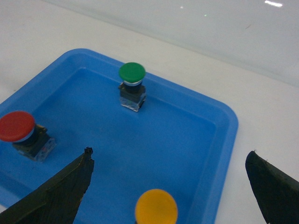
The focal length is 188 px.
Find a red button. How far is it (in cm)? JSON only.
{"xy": [16, 126], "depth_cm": 20.4}
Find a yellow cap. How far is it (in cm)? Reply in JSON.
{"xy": [156, 207], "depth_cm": 16.6}
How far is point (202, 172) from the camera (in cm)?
26.3
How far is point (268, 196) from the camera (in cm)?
8.4
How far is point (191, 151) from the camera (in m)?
0.28
